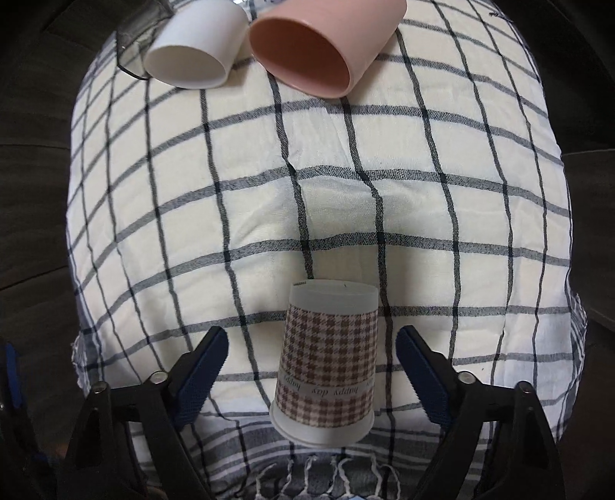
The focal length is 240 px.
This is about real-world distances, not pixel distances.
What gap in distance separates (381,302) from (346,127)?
4.91 inches

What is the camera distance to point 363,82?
0.130 m

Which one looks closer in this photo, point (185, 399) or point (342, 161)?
point (185, 399)

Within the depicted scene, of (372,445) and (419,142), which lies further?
(372,445)

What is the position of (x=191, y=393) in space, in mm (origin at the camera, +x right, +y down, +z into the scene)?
(-44, 47, 70)

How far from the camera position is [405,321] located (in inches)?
6.41

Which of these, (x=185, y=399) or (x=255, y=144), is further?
(x=255, y=144)

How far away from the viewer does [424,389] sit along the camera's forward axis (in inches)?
3.06

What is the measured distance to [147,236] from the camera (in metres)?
0.166

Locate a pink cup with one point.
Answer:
(319, 46)

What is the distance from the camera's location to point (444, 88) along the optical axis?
0.402 ft

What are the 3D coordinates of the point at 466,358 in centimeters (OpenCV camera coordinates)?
(13.9, 8.3, 16.7)

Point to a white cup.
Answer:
(196,50)

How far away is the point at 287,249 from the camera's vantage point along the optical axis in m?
0.158

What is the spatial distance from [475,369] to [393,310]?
0.380 ft

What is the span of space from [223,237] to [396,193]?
123 millimetres

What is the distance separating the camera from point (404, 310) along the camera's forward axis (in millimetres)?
161

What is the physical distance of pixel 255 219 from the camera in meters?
0.156

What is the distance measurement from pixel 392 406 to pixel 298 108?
10.11 inches

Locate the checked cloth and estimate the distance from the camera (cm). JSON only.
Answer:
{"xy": [346, 200], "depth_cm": 14.9}
